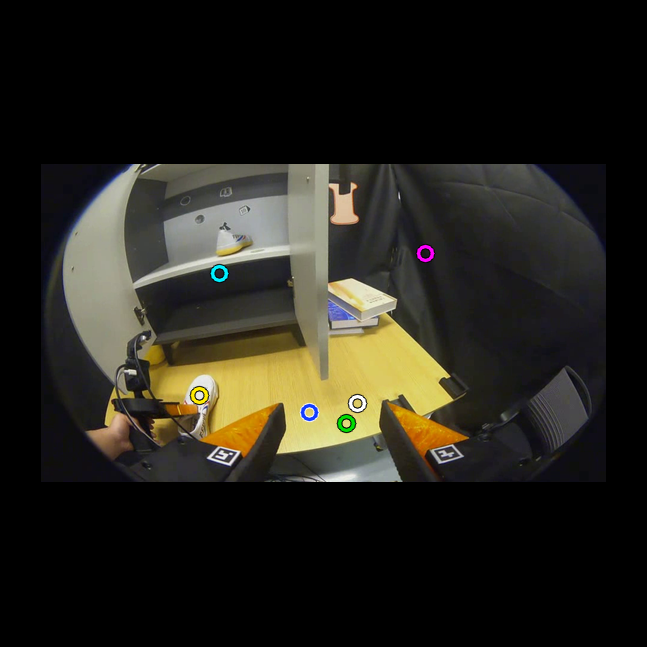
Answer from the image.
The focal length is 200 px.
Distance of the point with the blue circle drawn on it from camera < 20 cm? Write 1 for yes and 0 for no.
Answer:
0
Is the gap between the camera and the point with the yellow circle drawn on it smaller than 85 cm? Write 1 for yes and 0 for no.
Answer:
1
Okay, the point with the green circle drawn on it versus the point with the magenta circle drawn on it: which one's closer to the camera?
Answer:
the point with the green circle drawn on it
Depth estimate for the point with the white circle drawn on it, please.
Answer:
roughly 40.1 cm
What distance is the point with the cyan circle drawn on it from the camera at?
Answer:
roughly 64.9 cm
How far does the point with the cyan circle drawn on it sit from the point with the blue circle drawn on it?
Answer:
roughly 64.3 cm
